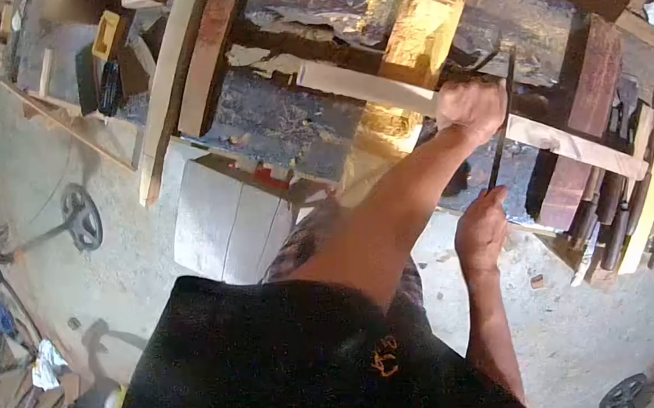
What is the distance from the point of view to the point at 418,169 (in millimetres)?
339

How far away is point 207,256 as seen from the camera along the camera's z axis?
0.84 m

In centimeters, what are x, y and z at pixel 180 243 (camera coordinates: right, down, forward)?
(-38.8, 11.2, 84.8)

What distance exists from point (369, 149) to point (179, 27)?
1.250ft

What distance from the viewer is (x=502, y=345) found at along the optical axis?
0.37 metres

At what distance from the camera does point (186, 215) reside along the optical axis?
811 millimetres

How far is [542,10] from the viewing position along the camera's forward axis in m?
0.39

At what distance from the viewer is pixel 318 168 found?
558 mm

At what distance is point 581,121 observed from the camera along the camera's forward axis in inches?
16.08

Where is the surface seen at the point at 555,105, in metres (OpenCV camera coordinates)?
(0.359, -0.149, 0.439)

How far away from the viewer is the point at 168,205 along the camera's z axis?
4.832 ft

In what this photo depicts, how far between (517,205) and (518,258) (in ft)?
2.87

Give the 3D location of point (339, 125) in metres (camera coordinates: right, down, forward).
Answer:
(0.019, -0.122, 0.528)

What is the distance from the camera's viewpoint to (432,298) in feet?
4.30

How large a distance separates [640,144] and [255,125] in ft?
2.24
